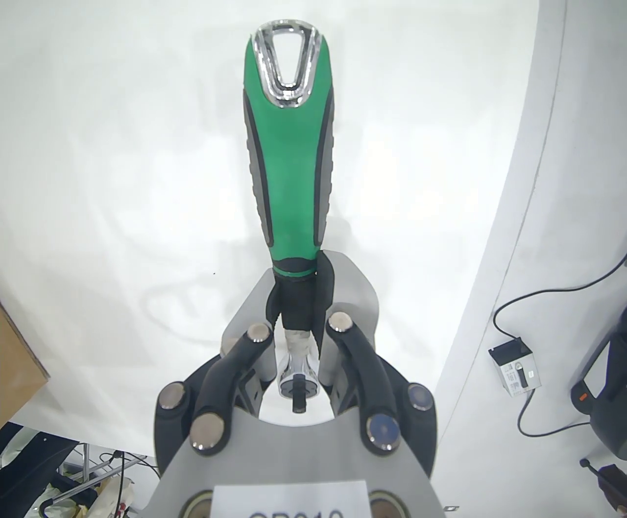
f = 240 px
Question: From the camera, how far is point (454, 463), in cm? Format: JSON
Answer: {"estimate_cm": 136.0}

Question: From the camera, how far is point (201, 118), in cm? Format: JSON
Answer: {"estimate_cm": 11.1}

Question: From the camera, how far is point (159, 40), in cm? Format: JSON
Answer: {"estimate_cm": 9.7}

